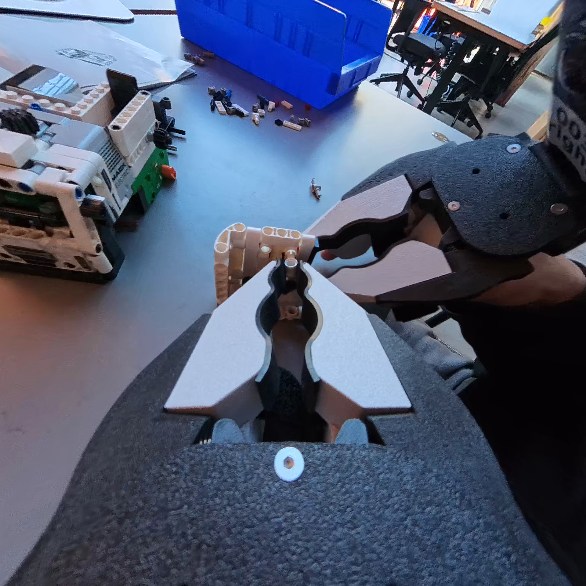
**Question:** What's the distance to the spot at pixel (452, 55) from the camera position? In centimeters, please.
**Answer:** around 264.8 cm

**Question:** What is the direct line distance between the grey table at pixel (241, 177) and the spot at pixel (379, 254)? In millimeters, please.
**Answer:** around 160 mm

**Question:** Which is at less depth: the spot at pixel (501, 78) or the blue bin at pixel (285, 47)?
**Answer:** the blue bin at pixel (285, 47)

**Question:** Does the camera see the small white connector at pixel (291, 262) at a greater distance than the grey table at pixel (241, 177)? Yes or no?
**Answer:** no

